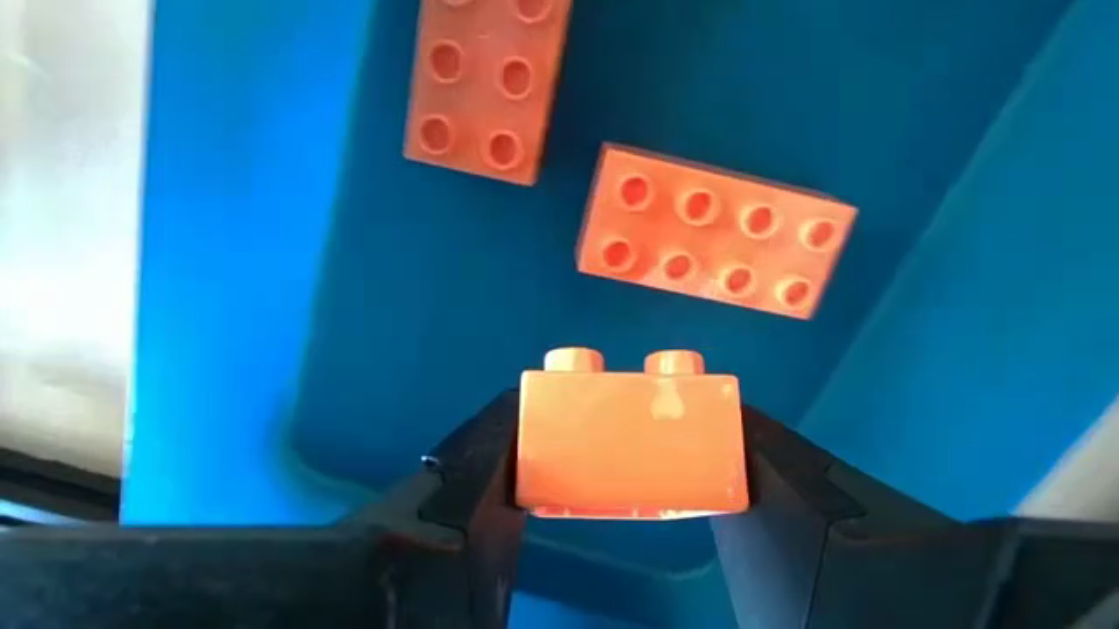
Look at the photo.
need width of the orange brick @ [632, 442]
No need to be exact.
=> 0.02 meters
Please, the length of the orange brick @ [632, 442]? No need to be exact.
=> 0.03 meters
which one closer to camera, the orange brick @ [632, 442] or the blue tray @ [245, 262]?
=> the orange brick
